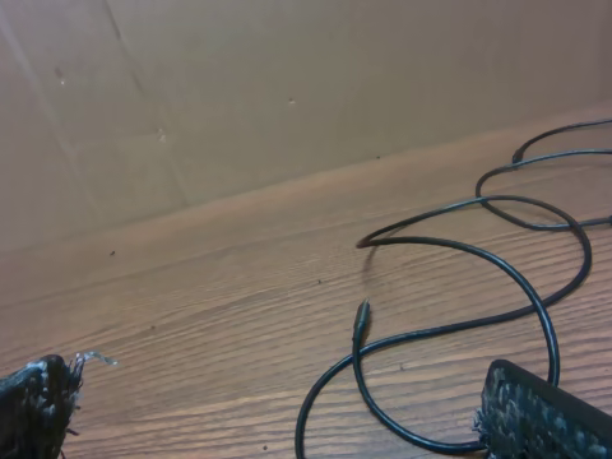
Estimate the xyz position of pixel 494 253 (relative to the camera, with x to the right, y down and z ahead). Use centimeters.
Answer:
(16.8, 2.1, 37.8)

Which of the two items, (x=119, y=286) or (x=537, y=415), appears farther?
(x=119, y=286)

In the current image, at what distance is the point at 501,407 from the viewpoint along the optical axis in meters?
0.090

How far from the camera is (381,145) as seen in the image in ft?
2.014

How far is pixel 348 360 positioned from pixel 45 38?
54.8 cm

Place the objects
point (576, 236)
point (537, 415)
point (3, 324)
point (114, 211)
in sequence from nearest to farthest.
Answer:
point (537, 415), point (576, 236), point (3, 324), point (114, 211)

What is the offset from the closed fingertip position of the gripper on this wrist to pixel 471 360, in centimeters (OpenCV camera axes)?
(11.8, 5.5, 19.3)

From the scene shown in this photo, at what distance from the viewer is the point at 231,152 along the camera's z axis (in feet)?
1.985

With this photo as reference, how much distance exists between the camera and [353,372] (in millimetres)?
299

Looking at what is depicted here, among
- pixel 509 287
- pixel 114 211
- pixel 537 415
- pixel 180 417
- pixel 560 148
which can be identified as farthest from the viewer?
pixel 114 211

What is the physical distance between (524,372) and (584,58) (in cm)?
64.4

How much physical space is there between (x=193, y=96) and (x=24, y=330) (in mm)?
359

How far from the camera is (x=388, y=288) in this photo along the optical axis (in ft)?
1.216

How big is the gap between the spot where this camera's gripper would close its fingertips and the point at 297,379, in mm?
227

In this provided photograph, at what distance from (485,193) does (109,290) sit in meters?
0.449

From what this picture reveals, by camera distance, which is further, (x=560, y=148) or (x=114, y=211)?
(x=114, y=211)

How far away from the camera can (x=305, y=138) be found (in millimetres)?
601

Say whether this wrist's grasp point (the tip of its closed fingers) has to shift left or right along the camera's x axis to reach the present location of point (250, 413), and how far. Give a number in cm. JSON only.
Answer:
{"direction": "left", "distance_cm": 3.4}

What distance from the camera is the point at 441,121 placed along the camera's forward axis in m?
0.603

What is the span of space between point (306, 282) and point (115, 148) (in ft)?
1.234

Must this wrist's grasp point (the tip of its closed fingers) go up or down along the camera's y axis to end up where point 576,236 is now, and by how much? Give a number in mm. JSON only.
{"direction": "up", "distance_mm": 28}

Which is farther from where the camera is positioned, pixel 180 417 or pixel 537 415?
pixel 180 417

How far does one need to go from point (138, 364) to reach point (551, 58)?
0.631 metres

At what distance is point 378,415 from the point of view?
0.875ft

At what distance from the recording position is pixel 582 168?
461 millimetres

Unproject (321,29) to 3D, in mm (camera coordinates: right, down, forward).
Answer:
(20, -258, 533)

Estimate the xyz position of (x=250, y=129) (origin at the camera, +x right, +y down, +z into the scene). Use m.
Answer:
(-0.080, -0.144, 0.590)
